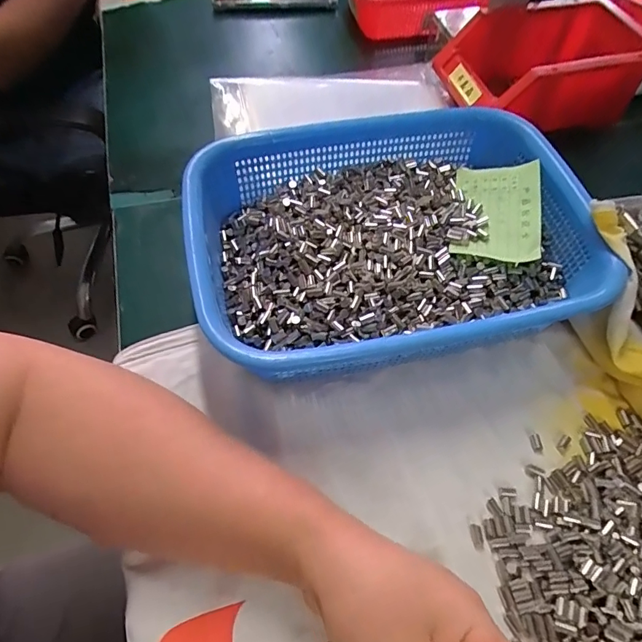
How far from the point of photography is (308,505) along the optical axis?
0.770ft

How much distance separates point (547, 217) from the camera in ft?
1.190

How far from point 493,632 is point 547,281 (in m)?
0.242

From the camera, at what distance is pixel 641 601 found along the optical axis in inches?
9.99

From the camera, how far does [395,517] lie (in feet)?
0.956

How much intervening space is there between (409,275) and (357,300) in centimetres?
4.5

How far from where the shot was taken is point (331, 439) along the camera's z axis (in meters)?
0.312

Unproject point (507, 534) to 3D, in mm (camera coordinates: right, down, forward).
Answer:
(114, 131, 283)

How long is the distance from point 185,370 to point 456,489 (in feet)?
0.660

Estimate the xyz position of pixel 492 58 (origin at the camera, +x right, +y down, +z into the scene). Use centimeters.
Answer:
(17.9, -27.5, 48.5)

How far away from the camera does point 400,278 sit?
1.098 feet

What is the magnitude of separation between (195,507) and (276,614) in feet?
0.263

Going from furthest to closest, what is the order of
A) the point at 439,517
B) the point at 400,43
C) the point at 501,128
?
the point at 400,43 > the point at 501,128 > the point at 439,517

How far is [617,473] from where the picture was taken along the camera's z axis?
0.978ft

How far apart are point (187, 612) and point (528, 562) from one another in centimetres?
19.9

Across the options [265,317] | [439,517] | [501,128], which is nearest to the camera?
[439,517]

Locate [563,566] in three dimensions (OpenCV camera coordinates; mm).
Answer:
(142, 143, 271)

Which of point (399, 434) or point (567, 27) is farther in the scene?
point (567, 27)

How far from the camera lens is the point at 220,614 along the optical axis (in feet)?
0.849

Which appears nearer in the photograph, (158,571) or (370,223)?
(158,571)

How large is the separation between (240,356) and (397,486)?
0.440 ft

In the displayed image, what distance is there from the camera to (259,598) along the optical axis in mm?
263

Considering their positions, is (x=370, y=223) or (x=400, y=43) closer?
(x=370, y=223)
